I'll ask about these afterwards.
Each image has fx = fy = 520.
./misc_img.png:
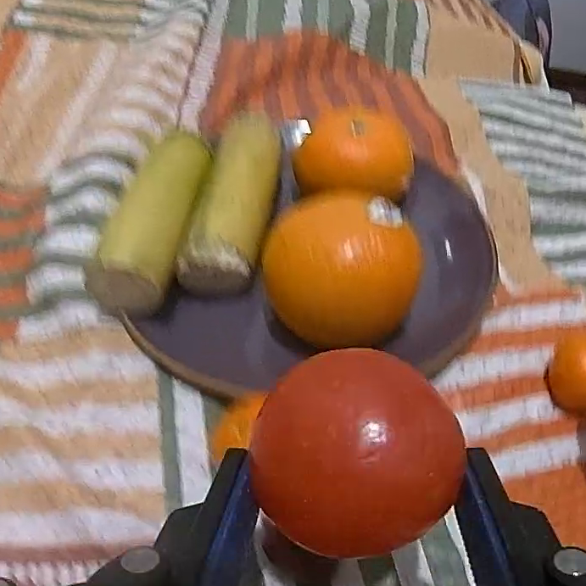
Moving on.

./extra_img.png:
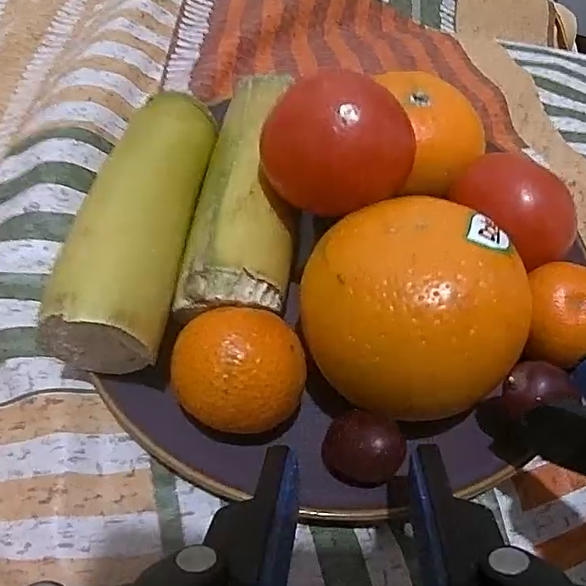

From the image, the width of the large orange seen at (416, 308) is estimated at 2.5 inches.
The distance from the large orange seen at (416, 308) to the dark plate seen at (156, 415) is 3.1 inches.
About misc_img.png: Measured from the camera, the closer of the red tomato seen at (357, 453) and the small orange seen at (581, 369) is the red tomato.
